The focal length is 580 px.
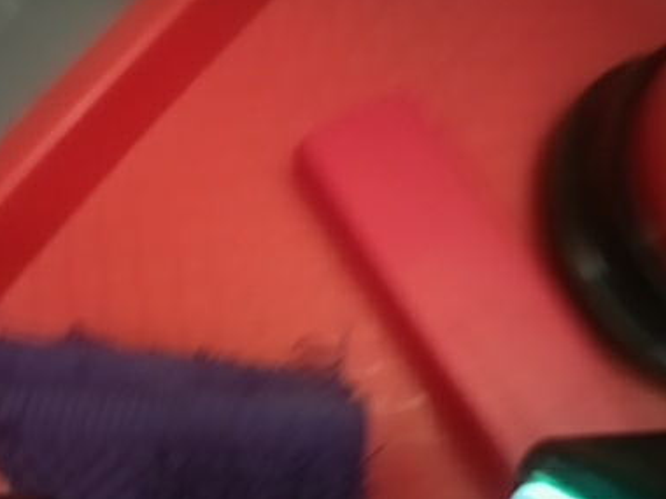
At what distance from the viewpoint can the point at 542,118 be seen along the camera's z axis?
14.6 cm

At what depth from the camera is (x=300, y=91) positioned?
5.66 inches

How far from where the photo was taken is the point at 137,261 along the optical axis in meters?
0.127

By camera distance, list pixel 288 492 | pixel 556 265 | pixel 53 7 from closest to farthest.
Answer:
pixel 288 492
pixel 556 265
pixel 53 7

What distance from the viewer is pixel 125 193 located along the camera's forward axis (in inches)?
5.21

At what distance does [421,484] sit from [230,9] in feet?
0.386

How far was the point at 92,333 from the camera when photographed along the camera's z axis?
0.121m

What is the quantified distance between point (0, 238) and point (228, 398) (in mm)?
60

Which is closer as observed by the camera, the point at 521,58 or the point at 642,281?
the point at 642,281

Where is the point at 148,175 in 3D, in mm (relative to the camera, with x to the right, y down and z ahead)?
(-43, -17, 134)

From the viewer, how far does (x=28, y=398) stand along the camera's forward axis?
10.2cm

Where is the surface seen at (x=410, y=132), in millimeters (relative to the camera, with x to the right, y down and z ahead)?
(17, -26, 132)

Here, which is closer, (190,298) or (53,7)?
(190,298)

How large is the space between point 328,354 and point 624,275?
0.205 feet

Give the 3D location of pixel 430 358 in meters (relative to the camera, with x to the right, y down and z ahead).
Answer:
(0.020, 0.022, 0.117)

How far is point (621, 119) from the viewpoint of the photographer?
0.121 m

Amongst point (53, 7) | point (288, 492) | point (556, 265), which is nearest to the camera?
point (288, 492)

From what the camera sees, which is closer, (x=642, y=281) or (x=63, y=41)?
(x=642, y=281)

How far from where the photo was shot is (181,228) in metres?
0.130

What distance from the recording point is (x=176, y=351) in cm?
11.4

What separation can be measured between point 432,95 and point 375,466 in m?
0.089

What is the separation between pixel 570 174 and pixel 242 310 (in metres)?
0.077

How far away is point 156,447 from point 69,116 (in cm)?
7.2
